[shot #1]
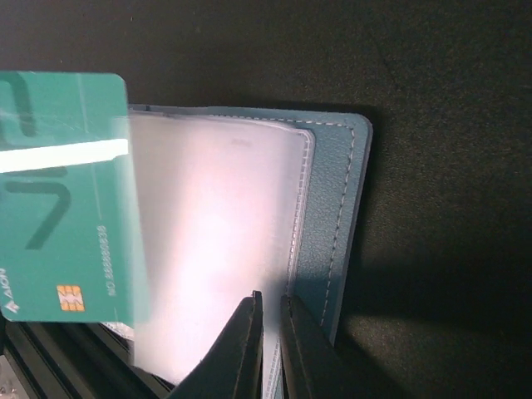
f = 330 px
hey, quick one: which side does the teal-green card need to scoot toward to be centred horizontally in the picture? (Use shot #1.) right
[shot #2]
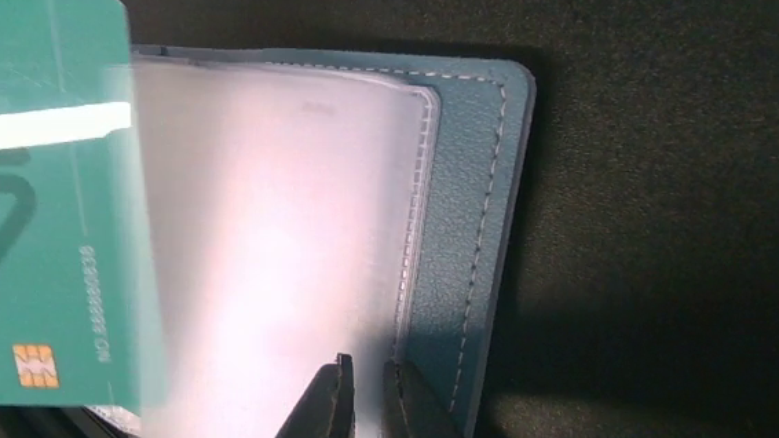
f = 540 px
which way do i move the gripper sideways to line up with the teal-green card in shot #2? left
